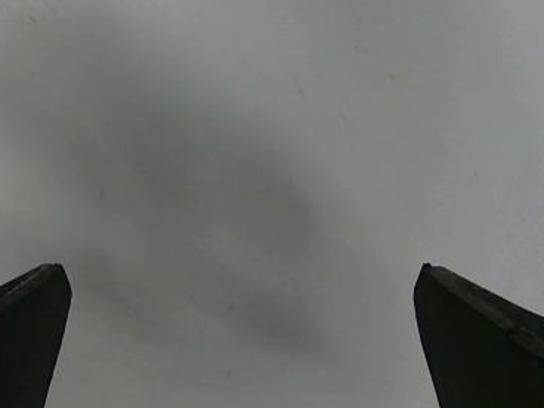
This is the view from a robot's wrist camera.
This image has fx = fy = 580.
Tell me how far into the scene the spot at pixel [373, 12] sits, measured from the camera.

0.208 m.

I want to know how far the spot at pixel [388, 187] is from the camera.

0.232 m.

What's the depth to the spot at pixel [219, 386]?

0.230 m.

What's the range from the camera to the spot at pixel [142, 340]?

0.212 m.

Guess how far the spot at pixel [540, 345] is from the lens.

0.092 m.

